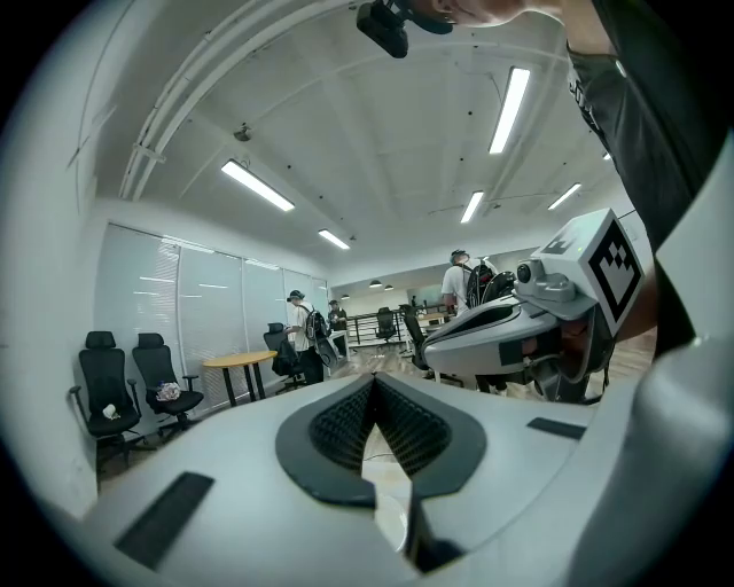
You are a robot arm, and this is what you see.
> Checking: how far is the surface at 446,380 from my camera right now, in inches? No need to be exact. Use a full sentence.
The surface at 446,380 lies at roughly 80 inches from the camera.
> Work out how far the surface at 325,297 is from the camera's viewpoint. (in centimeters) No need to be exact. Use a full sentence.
From the lens, the surface at 325,297 is about 521 centimeters away.
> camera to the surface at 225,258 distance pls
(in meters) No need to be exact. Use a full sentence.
Relative to the camera, the surface at 225,258 sits at a depth of 2.29 meters.
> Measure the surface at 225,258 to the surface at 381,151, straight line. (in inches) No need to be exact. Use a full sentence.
The vector from the surface at 225,258 to the surface at 381,151 has a length of 123 inches.
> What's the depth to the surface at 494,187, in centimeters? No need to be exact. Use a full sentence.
The surface at 494,187 sits 315 centimeters from the camera.
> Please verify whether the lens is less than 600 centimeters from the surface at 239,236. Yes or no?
Yes.
